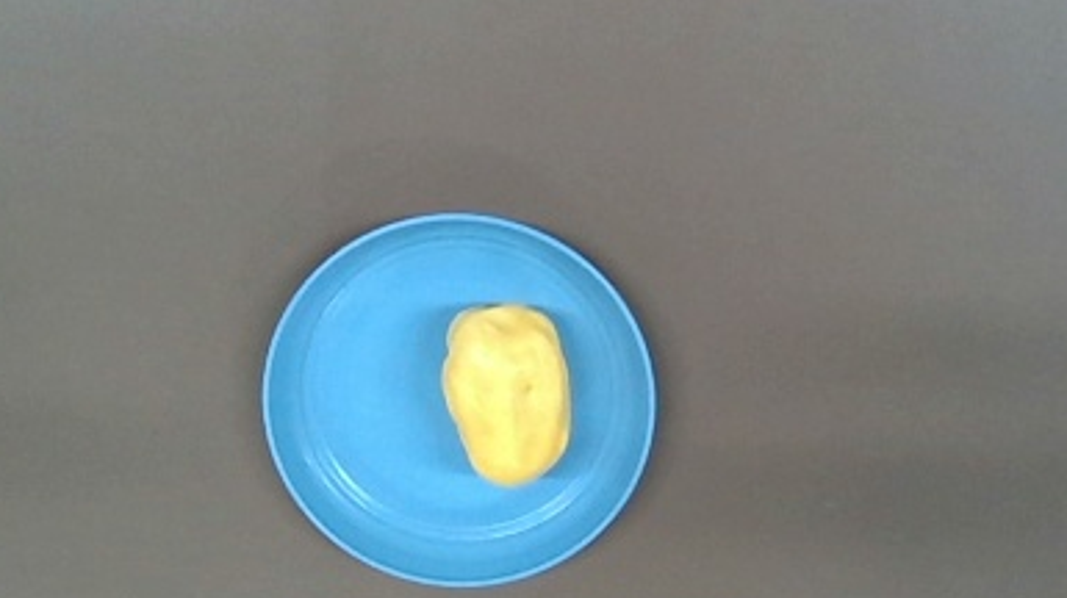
1. Would the small lumpy yellow potato make it through a 3.4 cm-wide passage? Yes or no?
No
2. Can you tell how far the small lumpy yellow potato is from the camera?
Approx. 50.8 cm
3. how long the small lumpy yellow potato is?
Approx. 8.8 cm
